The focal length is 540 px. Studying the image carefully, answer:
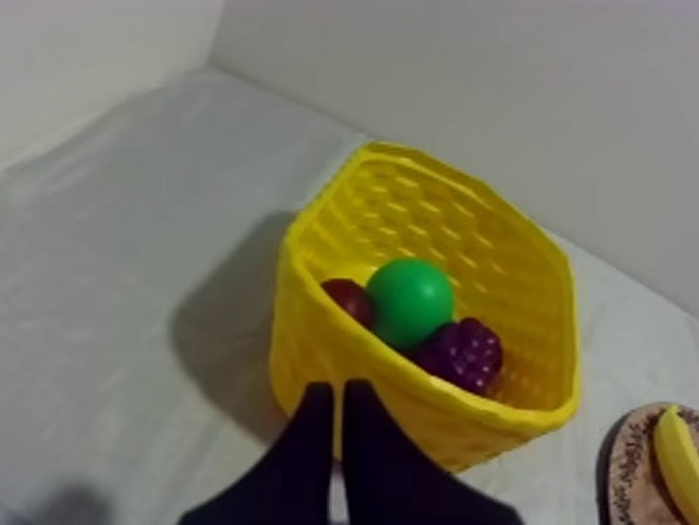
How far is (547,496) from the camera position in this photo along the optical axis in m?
0.324

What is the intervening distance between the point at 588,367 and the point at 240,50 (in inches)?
22.10

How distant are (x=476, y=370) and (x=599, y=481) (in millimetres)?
139

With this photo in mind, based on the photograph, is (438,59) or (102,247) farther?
(438,59)

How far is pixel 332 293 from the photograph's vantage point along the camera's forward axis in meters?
0.347

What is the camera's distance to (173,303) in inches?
13.91

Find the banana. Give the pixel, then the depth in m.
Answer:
[685,467], 0.345 m

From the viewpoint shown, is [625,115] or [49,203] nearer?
[49,203]

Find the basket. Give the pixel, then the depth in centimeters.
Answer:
(332, 342), 24.3 centimeters

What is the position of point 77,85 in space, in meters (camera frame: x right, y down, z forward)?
(-0.258, -0.170, 0.449)

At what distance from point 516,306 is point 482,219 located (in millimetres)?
75

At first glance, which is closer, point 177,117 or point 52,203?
point 52,203

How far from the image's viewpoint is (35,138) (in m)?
0.426

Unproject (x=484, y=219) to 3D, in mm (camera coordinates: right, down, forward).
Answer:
(109, -34, 424)

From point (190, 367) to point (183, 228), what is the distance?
14.2 cm

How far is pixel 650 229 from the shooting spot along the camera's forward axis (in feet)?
1.972

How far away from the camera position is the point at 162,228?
0.411 m

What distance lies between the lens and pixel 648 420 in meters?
0.403

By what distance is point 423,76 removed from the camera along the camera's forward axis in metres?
0.610
